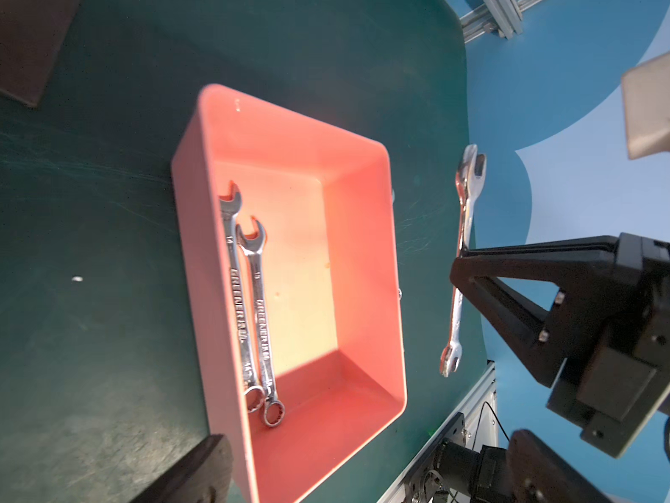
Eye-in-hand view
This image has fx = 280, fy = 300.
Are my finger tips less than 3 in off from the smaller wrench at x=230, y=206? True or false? False
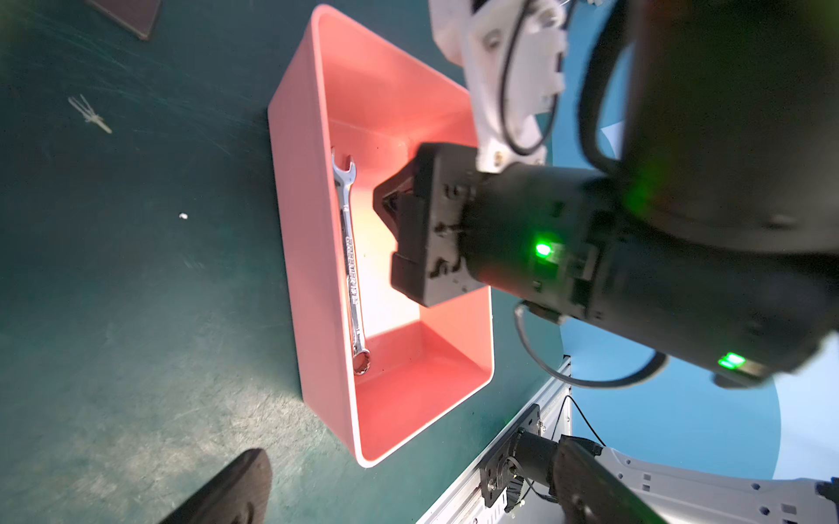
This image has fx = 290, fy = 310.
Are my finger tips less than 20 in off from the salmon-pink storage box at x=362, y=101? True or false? True
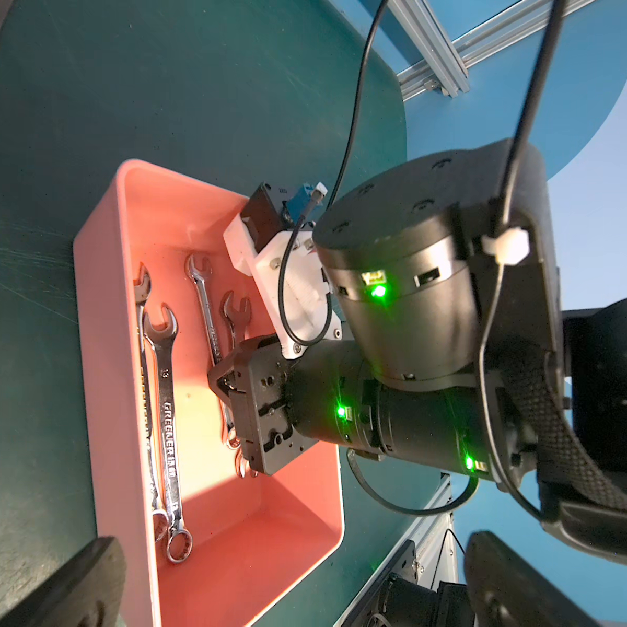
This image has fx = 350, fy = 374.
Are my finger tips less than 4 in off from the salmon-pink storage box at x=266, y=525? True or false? False
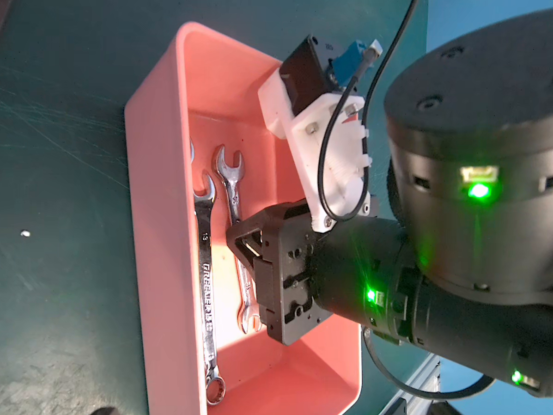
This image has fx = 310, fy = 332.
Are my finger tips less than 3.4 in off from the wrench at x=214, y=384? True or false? False
